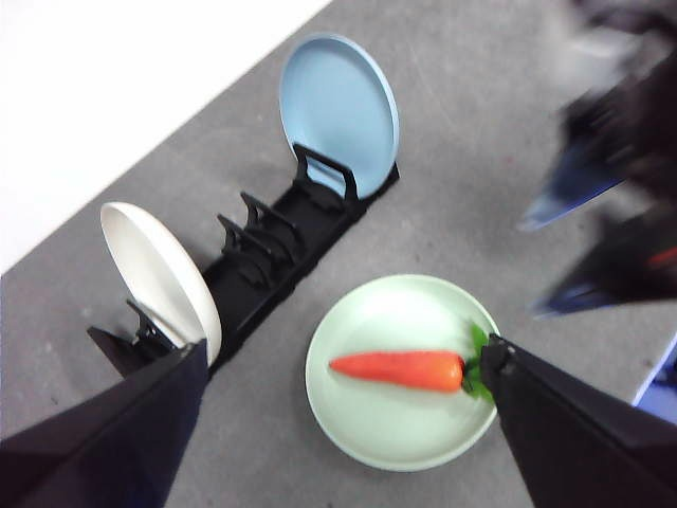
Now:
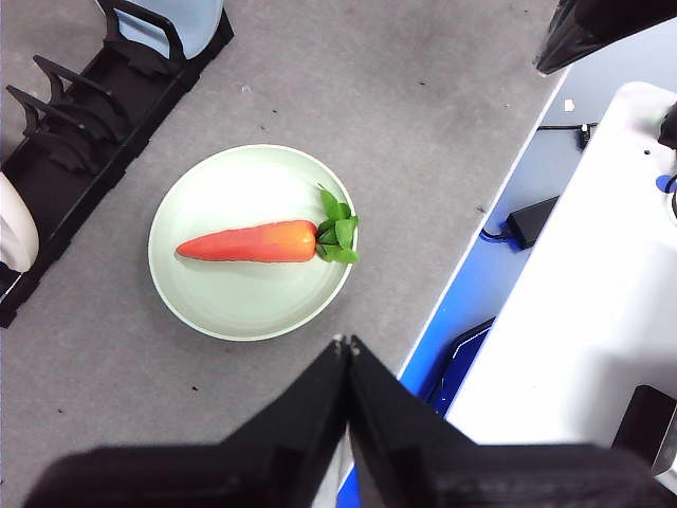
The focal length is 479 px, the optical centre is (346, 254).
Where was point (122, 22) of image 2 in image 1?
[310, 166]
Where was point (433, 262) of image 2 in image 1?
hidden
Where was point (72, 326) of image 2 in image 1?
[232, 423]
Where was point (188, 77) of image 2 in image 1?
[357, 212]
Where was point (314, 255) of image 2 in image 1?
[460, 390]
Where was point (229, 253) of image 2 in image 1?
[376, 375]
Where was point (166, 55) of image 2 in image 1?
[342, 194]
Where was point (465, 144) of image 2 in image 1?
hidden
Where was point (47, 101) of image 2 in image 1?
[243, 226]
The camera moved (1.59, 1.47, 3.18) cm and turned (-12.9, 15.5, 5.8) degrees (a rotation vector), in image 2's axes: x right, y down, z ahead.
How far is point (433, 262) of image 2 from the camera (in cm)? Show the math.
Same point in image 1: hidden, so can't triangulate
Depth by eye: about 45.9 cm
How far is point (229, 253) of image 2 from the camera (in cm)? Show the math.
Same point in image 1: (376, 375)
Lens distortion: small
Corrected for the turn = (376, 375) rotated by (12.9, -15.5, -5.8) degrees = (252, 268)
Parallax in x = 252 - 229 = 23 px
Pixels from centre = 252 - 346 = -94 px
Depth = (focal length * move right - pixels from centre * move ahead) / parallax = (479 * 1.59 - (-94) * 3.18) / 23 = (761.61 - (-298.92)) / 23 = 1060.53 / 23 = 46.1 cm
